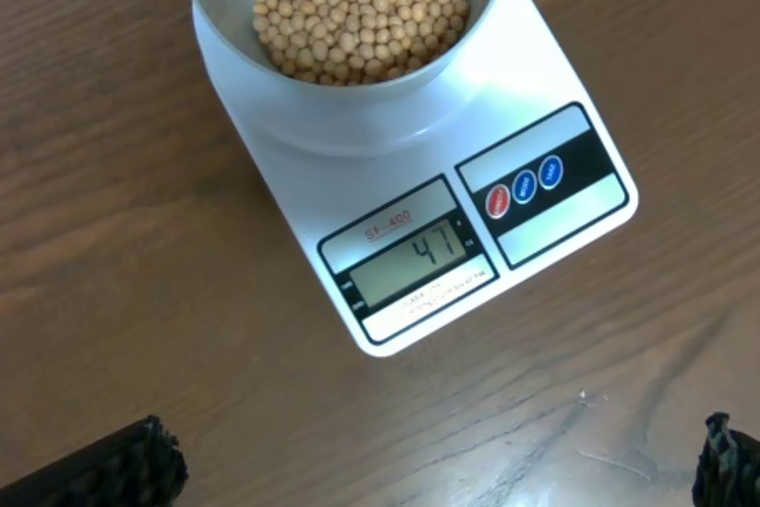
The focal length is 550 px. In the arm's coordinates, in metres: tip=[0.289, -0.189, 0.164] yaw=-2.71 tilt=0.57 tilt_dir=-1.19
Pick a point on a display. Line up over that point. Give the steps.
Display: at (432, 248)
Where the gripper would land: (429, 376)
Offset right in the picture ≈ 0.001 m
Offset up in the picture ≈ 0.060 m
Picture right, in the arm's axes = (cos(yaw), sin(yaw)) = (cos(-2.71), sin(-2.71)) = (-0.908, -0.418)
Picture up, in the arm's axes = (-sin(yaw), cos(yaw)) = (0.418, -0.908)
Move = offset right · picture right + offset up · picture up = 0.001 · (-0.908, -0.418) + 0.060 · (0.418, -0.908) = (0.024, -0.055) m
Target = tip + move = (0.289, -0.189) + (0.024, -0.055) = (0.313, -0.244) m
Length of the move = √(0.024² + (-0.055)²) = 0.060 m
Lined up before moving (within 0.02 m)? 0.060 ≥ 0.02, so no
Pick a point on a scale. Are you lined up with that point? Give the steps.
Scale: at (447, 178)
Where the gripper would land: (429, 376)
Offset right in the picture ≈ 0.007 m
Offset up in the picture ≈ 0.092 m
Picture right, in the arm's axes = (cos(yaw), sin(yaw)) = (cos(-2.71), sin(-2.71)) = (-0.908, -0.418)
Picture up, in the arm's axes = (-sin(yaw), cos(yaw)) = (0.418, -0.908)
Move = offset right · picture right + offset up · picture up = 0.007 · (-0.908, -0.418) + 0.092 · (0.418, -0.908) = (0.032, -0.086) m
Target = tip + move = (0.289, -0.189) + (0.032, -0.086) = (0.321, -0.275) m
Length of the move = √(0.032² + (-0.086)²) = 0.092 m
Lined up (within 0.02 m)? 0.092 ≥ 0.02, so no
